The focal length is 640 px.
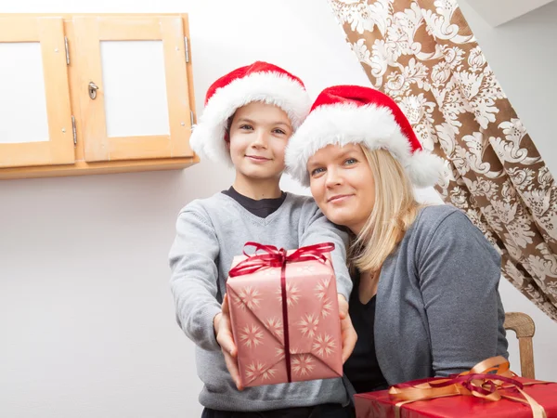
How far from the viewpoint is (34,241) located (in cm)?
212

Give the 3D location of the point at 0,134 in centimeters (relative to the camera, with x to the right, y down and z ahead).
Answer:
(-82, -22, 188)

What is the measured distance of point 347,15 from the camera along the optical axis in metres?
1.72

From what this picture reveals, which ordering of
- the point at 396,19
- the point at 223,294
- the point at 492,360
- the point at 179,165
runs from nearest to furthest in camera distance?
the point at 492,360 < the point at 223,294 < the point at 396,19 < the point at 179,165

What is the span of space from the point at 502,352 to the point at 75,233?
56.0 inches

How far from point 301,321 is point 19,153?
50.7 inches

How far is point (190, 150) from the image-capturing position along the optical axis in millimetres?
1977

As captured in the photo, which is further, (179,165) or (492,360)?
(179,165)

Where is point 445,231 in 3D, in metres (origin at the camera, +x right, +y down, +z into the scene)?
(0.32, 0.04, 1.24)

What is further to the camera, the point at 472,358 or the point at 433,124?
the point at 433,124

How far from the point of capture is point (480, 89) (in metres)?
1.56

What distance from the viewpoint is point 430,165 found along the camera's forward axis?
1.42 metres

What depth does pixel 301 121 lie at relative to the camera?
1.46 m

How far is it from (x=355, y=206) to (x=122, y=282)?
3.67ft

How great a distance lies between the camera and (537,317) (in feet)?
8.12

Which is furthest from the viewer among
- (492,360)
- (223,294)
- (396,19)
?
(396,19)

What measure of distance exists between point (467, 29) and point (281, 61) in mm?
886

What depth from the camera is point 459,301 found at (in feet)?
3.93

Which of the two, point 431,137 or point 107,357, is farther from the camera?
point 107,357

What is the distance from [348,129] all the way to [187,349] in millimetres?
1196

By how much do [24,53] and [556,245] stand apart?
1647mm

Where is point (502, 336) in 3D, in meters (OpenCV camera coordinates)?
(0.47, 0.27, 1.34)

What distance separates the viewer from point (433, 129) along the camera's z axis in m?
1.77
